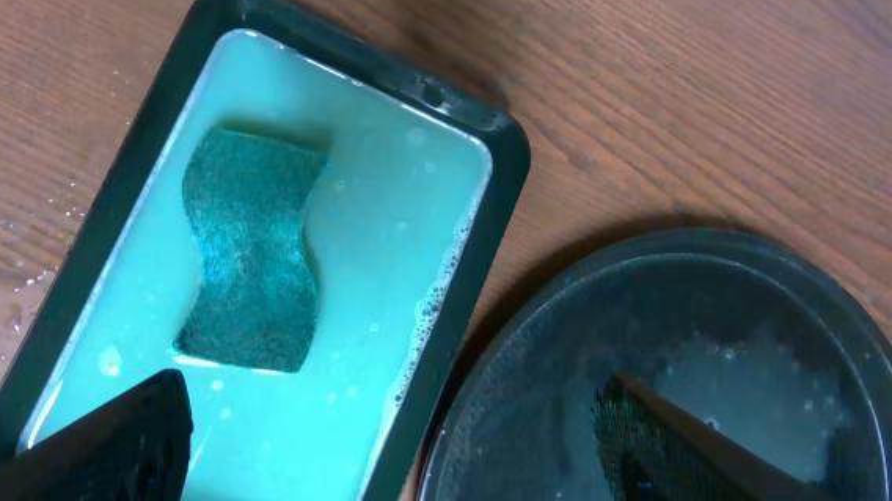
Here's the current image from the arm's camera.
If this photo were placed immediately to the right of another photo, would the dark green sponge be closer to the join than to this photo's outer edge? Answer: Yes.
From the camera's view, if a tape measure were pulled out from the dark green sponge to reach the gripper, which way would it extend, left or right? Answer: Right.
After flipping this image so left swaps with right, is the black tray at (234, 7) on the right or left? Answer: Right.
